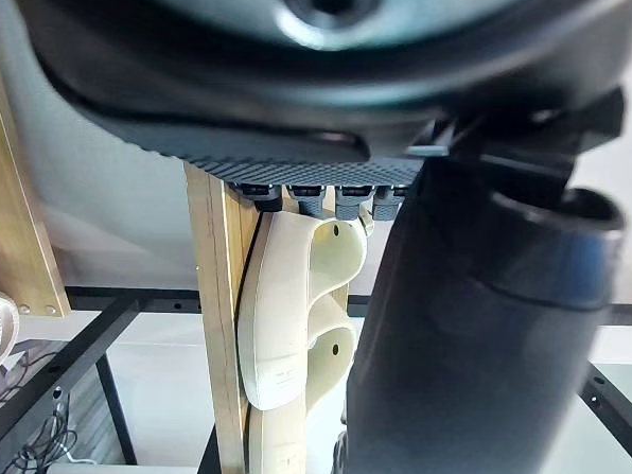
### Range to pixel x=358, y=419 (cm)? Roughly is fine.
7 cm

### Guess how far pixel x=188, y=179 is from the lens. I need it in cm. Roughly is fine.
9 cm

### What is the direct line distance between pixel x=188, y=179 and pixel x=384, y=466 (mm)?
84 mm

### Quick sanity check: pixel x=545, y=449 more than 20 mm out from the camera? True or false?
true

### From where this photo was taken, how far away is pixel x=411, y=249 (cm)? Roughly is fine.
6 cm

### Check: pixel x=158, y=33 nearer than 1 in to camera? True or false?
false

